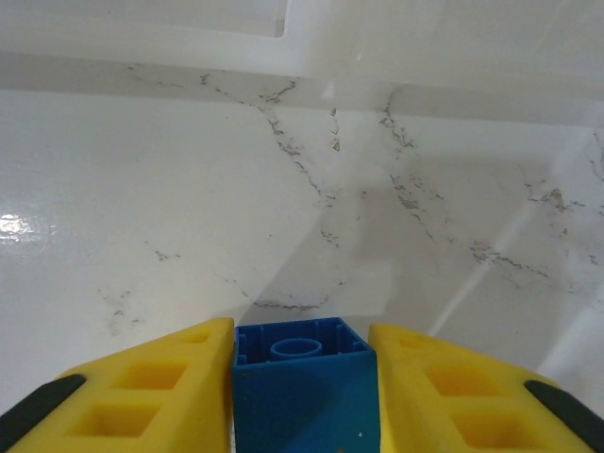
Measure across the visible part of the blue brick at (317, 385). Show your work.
Real span ≈ 3.1 cm
Edge pixels: (232, 385), (377, 385)
Apparent span = 377 − 232 = 145 px
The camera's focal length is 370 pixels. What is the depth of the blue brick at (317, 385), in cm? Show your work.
Depth = focal length × real span / apparent span = 370 × 3.1 / 145 = 7.9 cm
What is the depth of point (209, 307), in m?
0.105
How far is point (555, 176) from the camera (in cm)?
12.5
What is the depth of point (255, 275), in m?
0.108
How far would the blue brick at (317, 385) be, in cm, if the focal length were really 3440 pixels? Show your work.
Depth = focal length × real span / apparent span = 3440 × 3.1 / 145 = 73.5 cm
